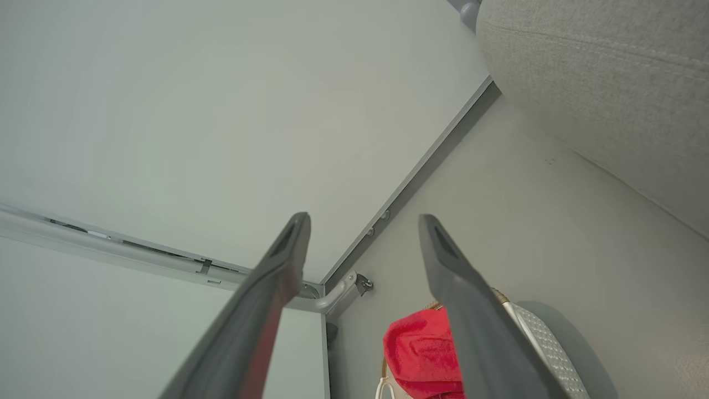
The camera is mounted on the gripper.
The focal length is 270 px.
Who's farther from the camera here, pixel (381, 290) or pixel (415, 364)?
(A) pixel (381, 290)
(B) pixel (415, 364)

A

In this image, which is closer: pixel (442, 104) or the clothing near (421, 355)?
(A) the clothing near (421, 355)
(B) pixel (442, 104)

A

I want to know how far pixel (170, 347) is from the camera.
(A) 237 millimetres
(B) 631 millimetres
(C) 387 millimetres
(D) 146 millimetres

B

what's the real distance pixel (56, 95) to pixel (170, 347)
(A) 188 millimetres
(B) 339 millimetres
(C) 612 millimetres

C

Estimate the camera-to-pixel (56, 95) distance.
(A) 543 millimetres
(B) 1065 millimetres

A

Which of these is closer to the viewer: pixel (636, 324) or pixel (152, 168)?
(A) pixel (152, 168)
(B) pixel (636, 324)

B

